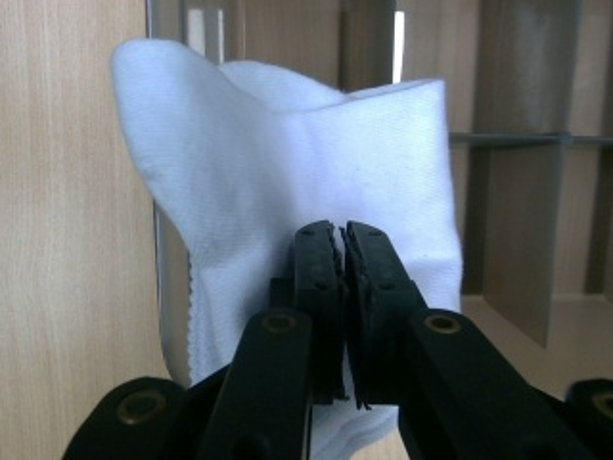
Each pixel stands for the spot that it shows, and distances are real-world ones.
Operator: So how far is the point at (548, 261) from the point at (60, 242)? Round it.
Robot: Approx. 8in.
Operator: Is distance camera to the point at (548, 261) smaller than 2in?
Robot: No.
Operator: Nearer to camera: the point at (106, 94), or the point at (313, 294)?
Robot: The point at (313, 294).
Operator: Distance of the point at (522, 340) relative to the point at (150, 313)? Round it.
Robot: Approx. 6in.
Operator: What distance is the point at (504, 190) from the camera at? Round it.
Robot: Approx. 7in.
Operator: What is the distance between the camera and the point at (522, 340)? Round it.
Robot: Approx. 6in.
